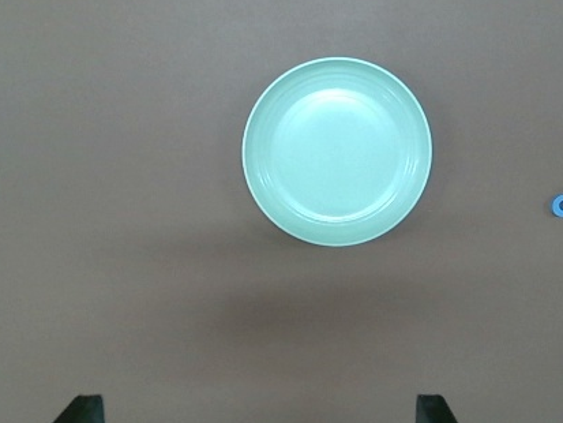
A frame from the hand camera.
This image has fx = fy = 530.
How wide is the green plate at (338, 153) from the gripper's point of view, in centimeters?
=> roughly 19.8 centimeters
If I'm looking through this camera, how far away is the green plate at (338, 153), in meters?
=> roughly 0.571 meters
